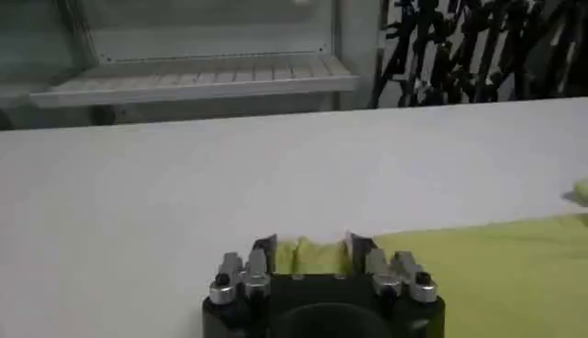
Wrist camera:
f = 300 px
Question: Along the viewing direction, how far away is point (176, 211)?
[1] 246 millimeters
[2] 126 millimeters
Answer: [1] 246 millimeters

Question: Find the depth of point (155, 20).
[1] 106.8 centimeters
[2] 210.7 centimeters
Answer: [1] 106.8 centimeters

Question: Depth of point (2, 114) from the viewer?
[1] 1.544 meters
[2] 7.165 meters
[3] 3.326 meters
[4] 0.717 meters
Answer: [4] 0.717 meters

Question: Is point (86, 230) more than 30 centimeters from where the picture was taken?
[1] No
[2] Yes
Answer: [1] No

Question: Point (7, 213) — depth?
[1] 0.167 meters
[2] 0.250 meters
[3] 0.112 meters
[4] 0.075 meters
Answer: [2] 0.250 meters

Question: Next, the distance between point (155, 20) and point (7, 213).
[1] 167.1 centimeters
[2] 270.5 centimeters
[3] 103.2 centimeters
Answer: [3] 103.2 centimeters

